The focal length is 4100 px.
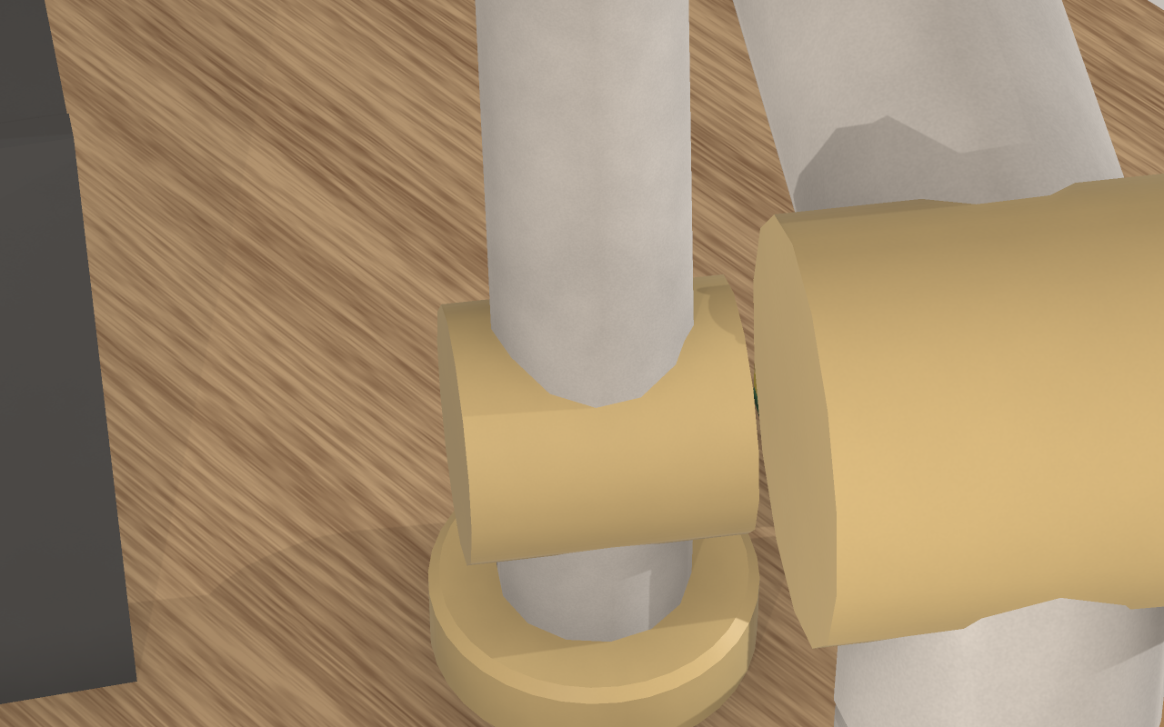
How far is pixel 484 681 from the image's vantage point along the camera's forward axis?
1.440 metres

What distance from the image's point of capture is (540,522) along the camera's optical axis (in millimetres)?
1375

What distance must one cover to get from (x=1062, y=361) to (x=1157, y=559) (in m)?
0.047

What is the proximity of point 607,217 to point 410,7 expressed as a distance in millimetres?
426

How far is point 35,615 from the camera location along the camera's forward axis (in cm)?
143.6

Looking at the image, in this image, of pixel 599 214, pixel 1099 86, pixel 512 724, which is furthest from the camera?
pixel 1099 86

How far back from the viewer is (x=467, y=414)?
4.464ft

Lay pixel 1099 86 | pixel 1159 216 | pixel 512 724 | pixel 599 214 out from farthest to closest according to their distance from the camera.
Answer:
pixel 1099 86, pixel 512 724, pixel 599 214, pixel 1159 216

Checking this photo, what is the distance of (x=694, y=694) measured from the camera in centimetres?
144.2

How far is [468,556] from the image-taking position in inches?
55.02

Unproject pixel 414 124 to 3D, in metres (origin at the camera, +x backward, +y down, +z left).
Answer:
(-1.680, -0.098, 0.069)

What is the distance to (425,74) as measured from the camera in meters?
1.700

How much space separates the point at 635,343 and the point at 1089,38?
0.432 m

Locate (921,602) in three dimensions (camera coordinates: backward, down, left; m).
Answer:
(-0.821, 0.048, -0.068)

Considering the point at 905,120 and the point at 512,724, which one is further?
the point at 512,724

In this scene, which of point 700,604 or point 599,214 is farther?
point 700,604

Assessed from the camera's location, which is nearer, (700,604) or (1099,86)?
(700,604)

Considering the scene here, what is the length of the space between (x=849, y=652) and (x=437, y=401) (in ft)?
2.359

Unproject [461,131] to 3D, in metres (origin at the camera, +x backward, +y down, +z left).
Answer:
(-1.677, -0.095, 0.049)

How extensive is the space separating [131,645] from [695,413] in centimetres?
23.3

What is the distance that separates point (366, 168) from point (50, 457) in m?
0.314

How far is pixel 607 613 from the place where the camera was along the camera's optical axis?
1.431 meters

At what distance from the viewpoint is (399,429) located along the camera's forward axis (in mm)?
1560
